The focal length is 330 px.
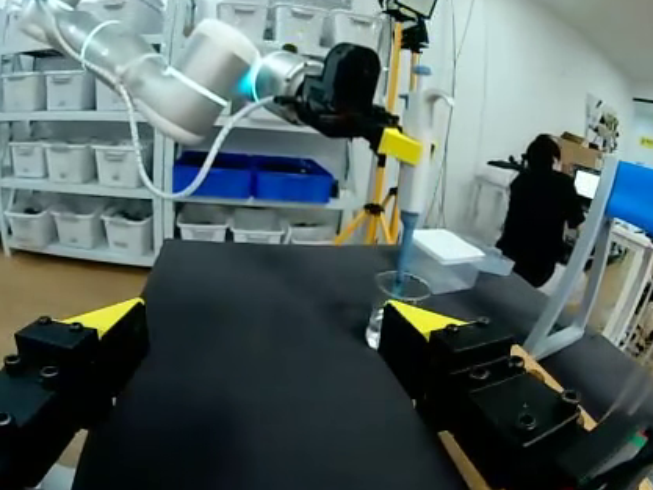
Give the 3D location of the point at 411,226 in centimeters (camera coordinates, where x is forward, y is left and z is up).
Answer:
(33.8, -8.9, 1.7)

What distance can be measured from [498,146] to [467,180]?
476mm

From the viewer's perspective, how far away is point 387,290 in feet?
1.194

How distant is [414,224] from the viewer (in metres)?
0.338

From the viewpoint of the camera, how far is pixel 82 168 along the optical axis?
4.643 ft

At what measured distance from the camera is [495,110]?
99.29 inches

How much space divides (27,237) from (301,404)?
83.10 inches

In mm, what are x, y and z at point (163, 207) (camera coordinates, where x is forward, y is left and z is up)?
(1617, 871, 186)

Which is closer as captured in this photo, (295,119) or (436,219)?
(295,119)

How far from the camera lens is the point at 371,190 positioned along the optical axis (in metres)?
1.847

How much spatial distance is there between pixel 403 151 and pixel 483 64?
9.189 feet

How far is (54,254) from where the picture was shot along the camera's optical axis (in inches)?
65.40

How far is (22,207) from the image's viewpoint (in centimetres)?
152.5

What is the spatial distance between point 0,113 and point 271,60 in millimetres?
1967

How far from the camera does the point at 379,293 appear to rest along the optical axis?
14.48 inches

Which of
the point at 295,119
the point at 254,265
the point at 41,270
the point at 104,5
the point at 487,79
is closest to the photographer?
the point at 295,119

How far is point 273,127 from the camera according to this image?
5.211 feet

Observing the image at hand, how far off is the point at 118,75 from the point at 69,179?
1564 millimetres

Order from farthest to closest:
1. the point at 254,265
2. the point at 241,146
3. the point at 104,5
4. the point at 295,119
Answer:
the point at 241,146, the point at 104,5, the point at 254,265, the point at 295,119

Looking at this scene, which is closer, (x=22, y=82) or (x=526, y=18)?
(x=22, y=82)

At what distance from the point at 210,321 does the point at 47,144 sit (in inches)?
69.68

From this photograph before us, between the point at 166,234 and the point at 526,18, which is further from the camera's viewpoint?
the point at 526,18

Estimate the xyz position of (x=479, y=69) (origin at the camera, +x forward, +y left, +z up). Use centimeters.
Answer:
(234.2, -139.8, 140.6)
